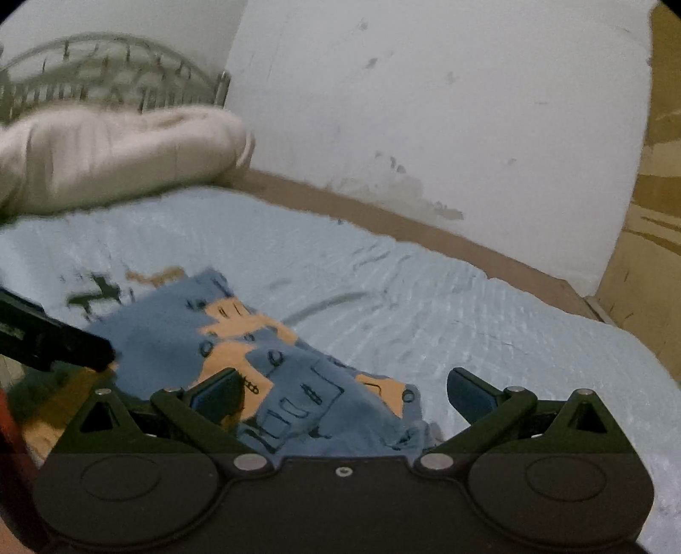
(1) What is the Euclidean distance between the surface at (452, 101) and the surface at (611, 228)?
Solution: 36.9 inches.
(2) Checking: how far is the surface at (162, 269) from my camera right now?
Solution: 12.6 inches.
(3) At what distance from the camera does the surface at (567, 225) appear?
Solution: 45.4 inches.
(4) Who is nearer to the camera, the surface at (346, 90) or the surface at (611, 228)?
Solution: The surface at (611, 228).
(5) Between the surface at (346, 90) and the surface at (437, 209), what's the distance?
Solution: 29.8 inches.
(6) Along the viewing direction, how far away is the surface at (507, 115)?
Solution: 44.2 inches.
(7) Could you tell me how far apart the surface at (507, 115) and the surface at (567, 225) really are?
Solution: 21.9 inches.
